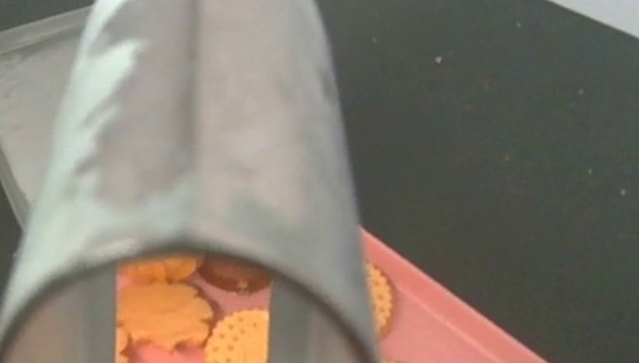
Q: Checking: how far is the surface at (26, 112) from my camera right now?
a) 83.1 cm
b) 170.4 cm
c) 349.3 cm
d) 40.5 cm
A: d
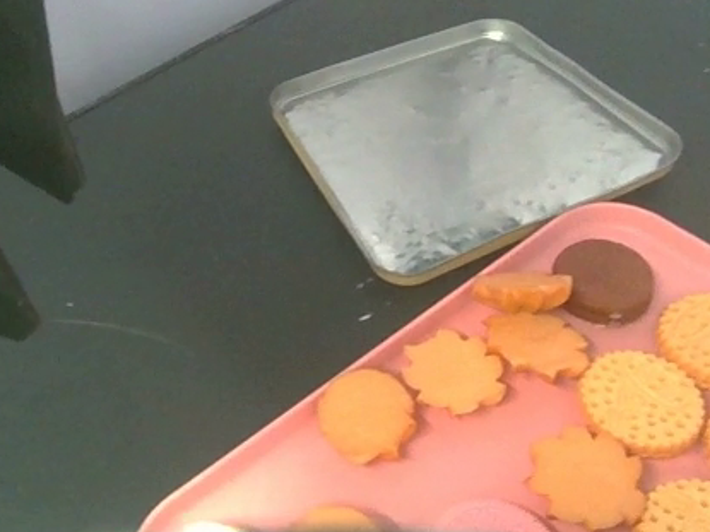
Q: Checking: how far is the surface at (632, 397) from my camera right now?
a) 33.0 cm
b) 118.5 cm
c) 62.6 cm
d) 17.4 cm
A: a
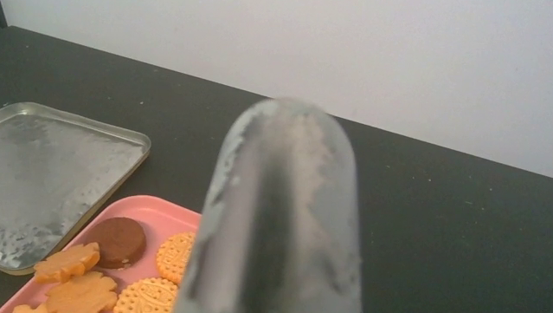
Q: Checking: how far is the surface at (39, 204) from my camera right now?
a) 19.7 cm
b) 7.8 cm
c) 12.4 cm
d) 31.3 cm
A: d
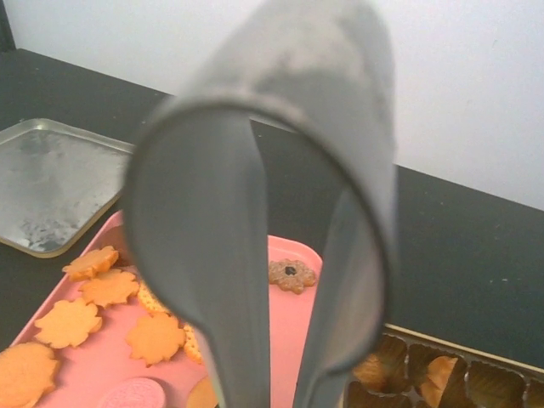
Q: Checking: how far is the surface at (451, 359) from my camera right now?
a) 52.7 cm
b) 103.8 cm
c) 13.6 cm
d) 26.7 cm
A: d
